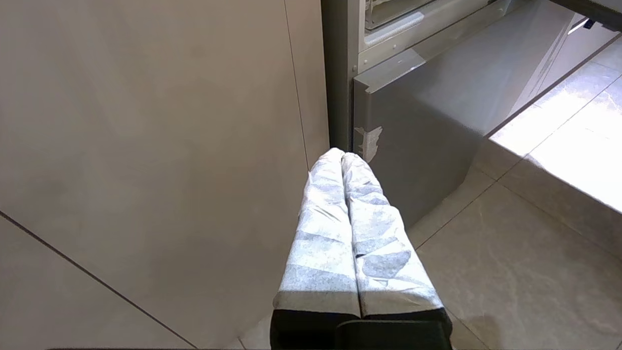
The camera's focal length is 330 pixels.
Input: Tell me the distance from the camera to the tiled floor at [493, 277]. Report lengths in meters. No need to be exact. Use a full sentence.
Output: Relative to the camera, the tiled floor at [493, 277] sits at a depth of 1.2 m.
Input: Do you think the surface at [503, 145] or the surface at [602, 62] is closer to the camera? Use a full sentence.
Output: In this photo, of the surface at [503, 145] and the surface at [602, 62], the one closer to the camera is the surface at [503, 145].
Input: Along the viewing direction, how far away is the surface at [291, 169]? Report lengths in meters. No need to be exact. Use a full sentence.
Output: The surface at [291, 169] sits 0.7 m from the camera.
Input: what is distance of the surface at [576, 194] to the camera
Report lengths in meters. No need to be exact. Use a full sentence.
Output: The range from the camera to the surface at [576, 194] is 1.4 m.
